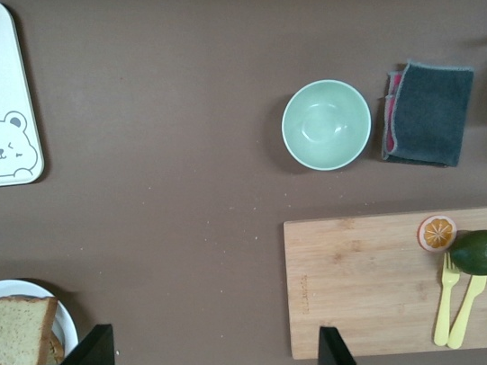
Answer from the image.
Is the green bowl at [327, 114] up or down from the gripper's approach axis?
up
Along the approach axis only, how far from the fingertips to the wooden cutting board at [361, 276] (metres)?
0.374
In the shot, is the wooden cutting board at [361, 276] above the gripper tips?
yes
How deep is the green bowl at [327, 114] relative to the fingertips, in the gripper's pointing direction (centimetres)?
35.5
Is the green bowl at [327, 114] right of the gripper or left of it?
right
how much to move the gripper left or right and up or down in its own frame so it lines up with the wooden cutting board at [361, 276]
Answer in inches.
right by 7.9; down by 3.6
